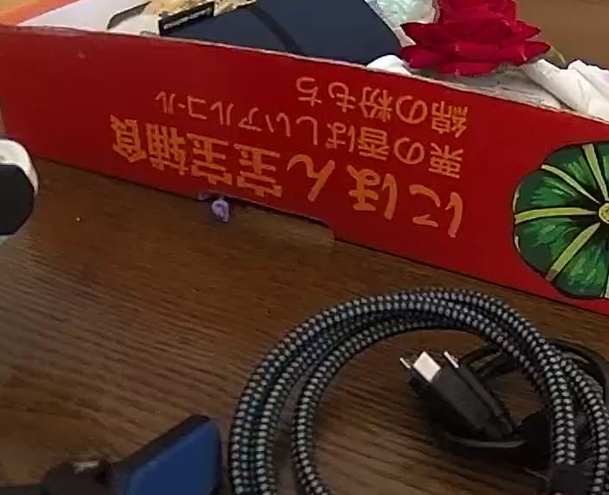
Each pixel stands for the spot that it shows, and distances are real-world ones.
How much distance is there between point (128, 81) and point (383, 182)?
112mm

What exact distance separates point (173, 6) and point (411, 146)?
19.6 cm

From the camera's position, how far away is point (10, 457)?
0.16 m

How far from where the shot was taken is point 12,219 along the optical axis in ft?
0.54

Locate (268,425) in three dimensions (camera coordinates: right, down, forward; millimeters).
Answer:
(-9, 40, 140)

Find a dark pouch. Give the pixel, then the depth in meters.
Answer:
[297,19], 0.293 meters

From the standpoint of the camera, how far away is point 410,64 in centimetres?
25.7

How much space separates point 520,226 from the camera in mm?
200

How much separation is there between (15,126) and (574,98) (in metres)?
0.27

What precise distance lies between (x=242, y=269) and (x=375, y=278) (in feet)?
0.15

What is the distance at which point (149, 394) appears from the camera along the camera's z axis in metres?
0.18

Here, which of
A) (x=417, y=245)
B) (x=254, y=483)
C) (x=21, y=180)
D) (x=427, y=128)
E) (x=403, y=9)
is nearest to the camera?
(x=254, y=483)

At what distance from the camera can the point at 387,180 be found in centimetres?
21.6

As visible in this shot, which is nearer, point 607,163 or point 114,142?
point 607,163

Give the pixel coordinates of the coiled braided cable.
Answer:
(421, 428)

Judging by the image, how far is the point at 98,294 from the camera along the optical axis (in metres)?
0.22

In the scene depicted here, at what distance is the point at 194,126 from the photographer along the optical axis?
243 mm

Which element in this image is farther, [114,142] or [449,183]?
[114,142]

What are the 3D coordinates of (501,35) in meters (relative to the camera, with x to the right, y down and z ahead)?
(0.078, -0.088, 0.244)
